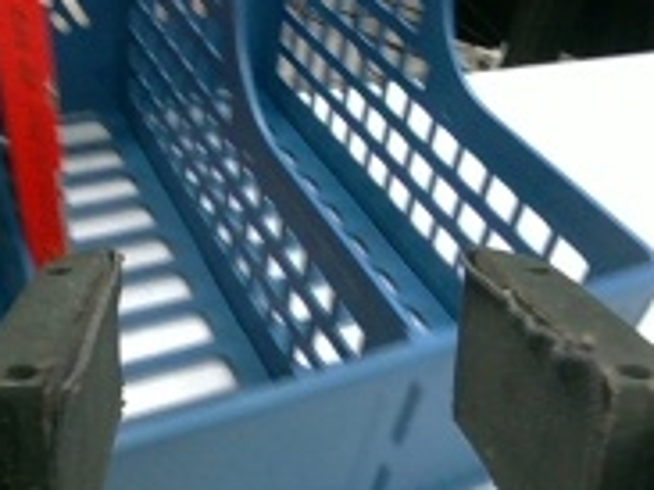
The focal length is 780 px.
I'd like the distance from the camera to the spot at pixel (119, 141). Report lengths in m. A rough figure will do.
0.38
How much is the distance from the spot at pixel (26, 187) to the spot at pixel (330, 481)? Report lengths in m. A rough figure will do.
0.11
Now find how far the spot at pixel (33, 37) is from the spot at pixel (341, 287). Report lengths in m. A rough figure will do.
0.10
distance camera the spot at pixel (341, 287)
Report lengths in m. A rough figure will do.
0.22
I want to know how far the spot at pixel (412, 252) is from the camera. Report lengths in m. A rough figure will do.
0.33
